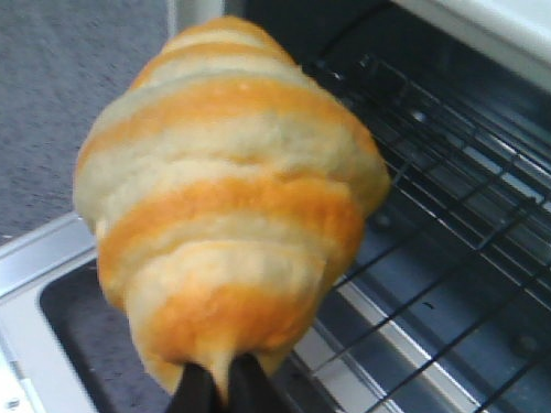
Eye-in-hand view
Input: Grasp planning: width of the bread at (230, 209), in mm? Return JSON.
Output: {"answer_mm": 67}
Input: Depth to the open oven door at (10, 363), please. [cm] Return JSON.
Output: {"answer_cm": 25.4}
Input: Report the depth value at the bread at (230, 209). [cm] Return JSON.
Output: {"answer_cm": 11.1}
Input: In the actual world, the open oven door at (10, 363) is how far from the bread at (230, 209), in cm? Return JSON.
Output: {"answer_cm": 18.6}
